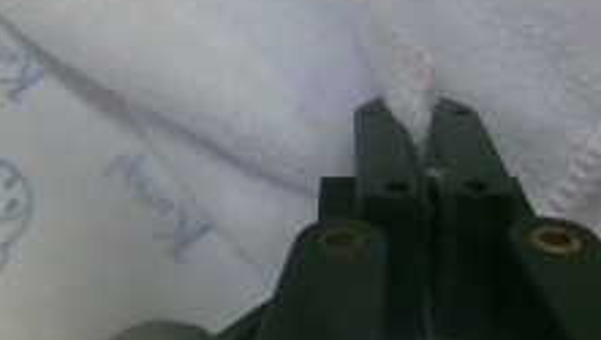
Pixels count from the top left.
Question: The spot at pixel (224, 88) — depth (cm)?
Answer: 12.3 cm

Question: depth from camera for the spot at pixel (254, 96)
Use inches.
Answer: 4.8 in

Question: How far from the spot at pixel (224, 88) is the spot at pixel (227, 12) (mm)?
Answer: 27 mm

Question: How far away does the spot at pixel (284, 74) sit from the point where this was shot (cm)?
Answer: 12.5 cm

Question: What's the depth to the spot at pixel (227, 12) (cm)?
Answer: 14.0 cm

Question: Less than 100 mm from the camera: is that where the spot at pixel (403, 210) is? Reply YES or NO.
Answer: YES

